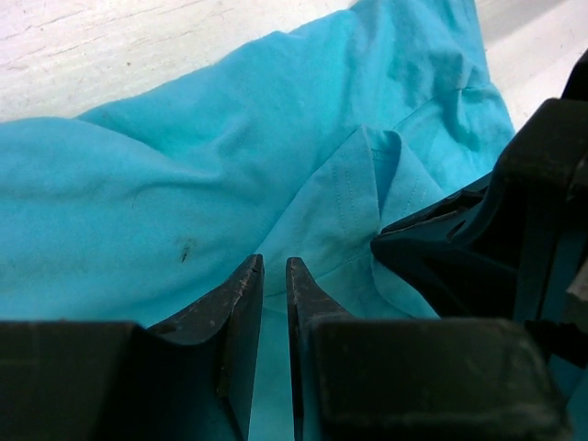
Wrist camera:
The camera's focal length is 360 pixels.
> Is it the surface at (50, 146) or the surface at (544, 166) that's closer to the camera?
The surface at (544, 166).
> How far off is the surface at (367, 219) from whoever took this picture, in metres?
About 0.181m.
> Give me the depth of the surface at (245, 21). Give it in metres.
About 0.194m.
